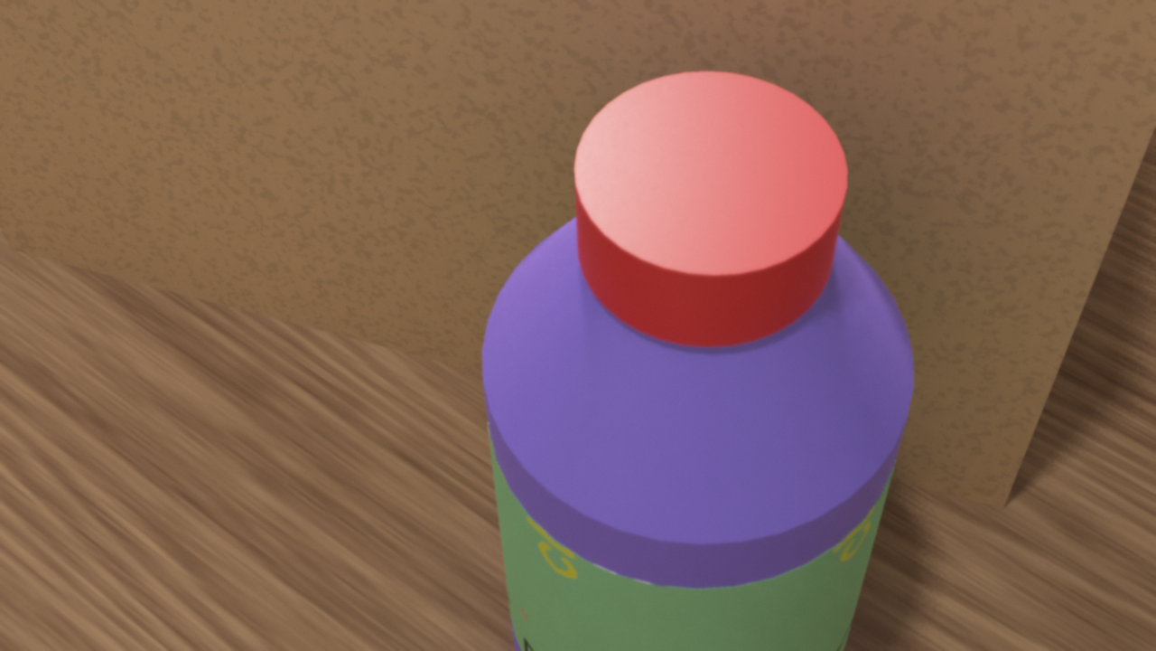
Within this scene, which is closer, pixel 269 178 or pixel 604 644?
pixel 604 644

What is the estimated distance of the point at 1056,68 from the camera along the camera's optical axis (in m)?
0.198

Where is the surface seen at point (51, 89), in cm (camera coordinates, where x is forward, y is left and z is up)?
(27.1, 9.1, 4.0)

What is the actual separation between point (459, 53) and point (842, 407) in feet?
0.272

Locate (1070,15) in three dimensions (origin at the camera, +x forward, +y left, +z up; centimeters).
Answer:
(19.1, -6.0, 3.8)

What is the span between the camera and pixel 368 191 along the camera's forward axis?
265 mm

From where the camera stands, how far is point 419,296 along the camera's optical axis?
28.5 cm

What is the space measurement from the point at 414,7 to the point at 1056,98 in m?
0.090

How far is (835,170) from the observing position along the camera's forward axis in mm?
173

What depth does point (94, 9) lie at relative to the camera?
0.820 ft

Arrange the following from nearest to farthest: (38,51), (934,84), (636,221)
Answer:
(636,221) < (934,84) < (38,51)

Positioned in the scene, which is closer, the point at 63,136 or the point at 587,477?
the point at 587,477

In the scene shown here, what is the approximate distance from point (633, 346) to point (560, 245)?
2.1 centimetres

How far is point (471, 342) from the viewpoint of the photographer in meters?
0.291

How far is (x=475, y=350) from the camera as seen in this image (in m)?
0.293

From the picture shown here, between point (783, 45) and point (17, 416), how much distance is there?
16.6 cm

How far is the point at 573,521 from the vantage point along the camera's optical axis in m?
0.192

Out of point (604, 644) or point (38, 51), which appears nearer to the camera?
point (604, 644)

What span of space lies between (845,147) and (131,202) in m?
0.139

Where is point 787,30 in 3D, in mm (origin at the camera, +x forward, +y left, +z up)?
(208, -28, 39)

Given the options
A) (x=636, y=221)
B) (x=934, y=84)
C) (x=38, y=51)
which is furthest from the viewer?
(x=38, y=51)

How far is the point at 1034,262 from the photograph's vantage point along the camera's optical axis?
0.746ft
